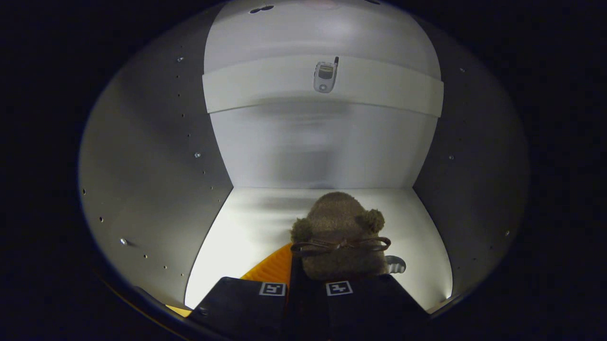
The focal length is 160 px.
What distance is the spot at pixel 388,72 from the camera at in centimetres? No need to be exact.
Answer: Approximately 14 cm.
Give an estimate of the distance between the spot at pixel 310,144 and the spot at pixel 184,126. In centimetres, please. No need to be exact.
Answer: Straight line: 17 cm.
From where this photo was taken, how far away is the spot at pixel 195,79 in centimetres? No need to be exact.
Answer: It's about 14 cm away.
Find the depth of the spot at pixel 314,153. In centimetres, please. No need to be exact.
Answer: Roughly 22 cm from the viewpoint.
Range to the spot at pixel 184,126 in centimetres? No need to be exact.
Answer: 15 cm from the camera.
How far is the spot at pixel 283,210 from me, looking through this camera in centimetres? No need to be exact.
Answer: 23 cm from the camera.
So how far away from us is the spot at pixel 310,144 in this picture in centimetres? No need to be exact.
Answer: Around 22 cm.
